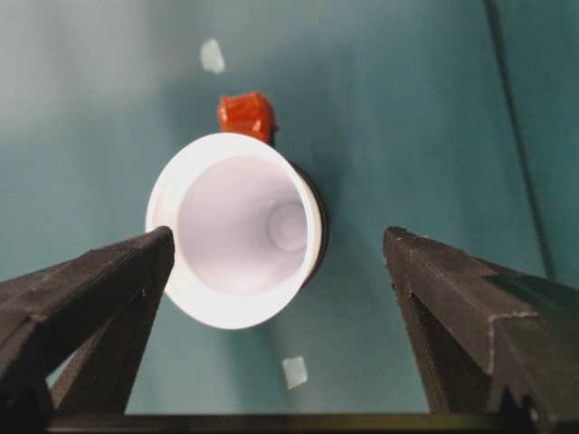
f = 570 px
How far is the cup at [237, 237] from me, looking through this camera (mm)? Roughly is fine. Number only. 292
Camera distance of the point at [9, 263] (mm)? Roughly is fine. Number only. 337
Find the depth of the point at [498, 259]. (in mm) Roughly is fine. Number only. 321
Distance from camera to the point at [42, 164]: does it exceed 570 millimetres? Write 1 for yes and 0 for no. 0
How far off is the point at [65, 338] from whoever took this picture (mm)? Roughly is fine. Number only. 73
